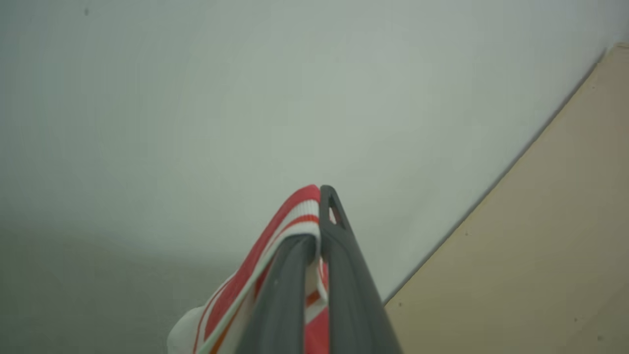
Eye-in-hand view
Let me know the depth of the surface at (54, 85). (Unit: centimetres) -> 29.7cm
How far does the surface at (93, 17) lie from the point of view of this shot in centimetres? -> 28.1cm
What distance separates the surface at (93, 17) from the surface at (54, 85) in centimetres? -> 10.7cm
